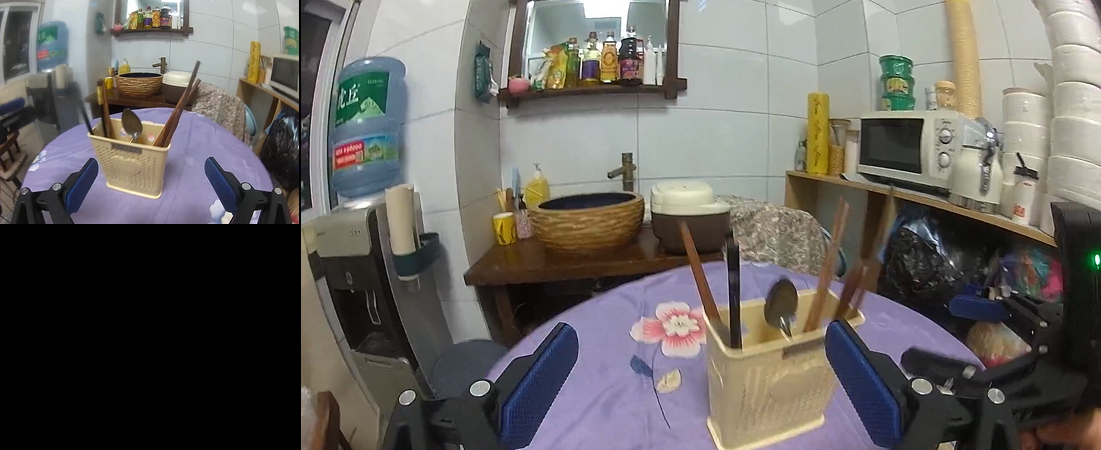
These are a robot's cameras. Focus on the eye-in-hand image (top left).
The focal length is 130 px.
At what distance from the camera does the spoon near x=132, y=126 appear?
228 millimeters

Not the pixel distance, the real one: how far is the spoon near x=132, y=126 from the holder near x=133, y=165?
67 millimeters

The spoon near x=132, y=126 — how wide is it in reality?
32 millimeters

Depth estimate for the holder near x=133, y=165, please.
218 millimeters

